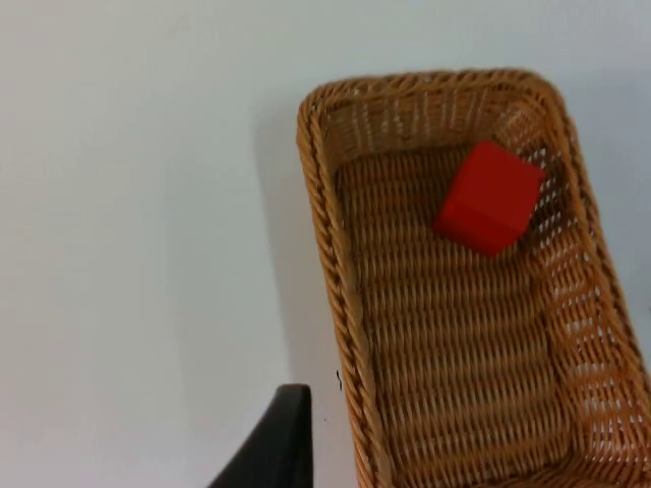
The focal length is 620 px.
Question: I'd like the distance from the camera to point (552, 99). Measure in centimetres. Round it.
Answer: It's roughly 44 cm from the lens.

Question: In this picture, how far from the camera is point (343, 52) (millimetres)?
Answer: Point (343, 52) sits about 503 mm away.

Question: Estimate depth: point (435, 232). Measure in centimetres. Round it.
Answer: Its depth is about 44 cm.

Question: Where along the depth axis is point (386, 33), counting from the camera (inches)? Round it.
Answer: Somewhere near 20 in.

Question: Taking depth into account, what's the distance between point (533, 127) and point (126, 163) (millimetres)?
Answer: That's roughly 290 mm.

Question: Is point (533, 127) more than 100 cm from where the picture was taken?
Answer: no

